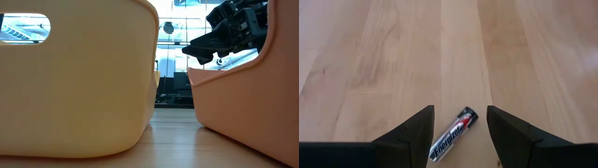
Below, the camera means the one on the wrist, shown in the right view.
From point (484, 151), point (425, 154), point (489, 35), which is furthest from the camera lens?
point (489, 35)

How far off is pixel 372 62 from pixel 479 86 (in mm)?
120

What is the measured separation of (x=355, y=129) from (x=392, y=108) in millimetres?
37

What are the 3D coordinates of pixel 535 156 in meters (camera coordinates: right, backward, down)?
(0.033, -0.058, 0.027)

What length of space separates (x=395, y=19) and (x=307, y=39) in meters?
0.112

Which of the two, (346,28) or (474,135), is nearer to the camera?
(474,135)

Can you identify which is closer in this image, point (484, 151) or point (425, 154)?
point (425, 154)

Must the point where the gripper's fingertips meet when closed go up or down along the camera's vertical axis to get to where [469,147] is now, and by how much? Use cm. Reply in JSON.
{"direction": "down", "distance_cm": 3.2}

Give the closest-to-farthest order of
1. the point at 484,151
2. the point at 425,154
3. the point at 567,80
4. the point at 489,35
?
the point at 425,154
the point at 484,151
the point at 567,80
the point at 489,35

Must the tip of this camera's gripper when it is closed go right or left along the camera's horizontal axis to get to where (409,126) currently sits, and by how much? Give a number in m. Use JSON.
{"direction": "left", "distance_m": 0.029}

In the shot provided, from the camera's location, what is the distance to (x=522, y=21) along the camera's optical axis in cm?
18.3

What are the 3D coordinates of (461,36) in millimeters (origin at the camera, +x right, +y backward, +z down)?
(14, -178, -58)

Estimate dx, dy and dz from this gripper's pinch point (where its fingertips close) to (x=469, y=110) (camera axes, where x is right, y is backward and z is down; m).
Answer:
(0.006, -0.016, 0.002)

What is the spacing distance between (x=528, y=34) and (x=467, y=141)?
5.49 inches

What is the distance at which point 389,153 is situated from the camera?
0.130 feet

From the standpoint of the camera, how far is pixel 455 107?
14.1 centimetres

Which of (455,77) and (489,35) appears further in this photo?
(489,35)

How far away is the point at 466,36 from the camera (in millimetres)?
178

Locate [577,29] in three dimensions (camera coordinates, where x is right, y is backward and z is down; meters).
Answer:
(0.148, -0.174, -0.066)

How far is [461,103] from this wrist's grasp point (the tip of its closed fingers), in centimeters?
3.3

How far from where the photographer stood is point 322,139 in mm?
134

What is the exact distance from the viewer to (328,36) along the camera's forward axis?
0.190 metres

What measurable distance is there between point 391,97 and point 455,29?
0.356 feet

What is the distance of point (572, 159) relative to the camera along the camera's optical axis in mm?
43

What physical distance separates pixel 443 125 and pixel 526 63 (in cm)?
10.6

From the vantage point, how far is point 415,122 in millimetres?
75

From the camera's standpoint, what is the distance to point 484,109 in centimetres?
13.8
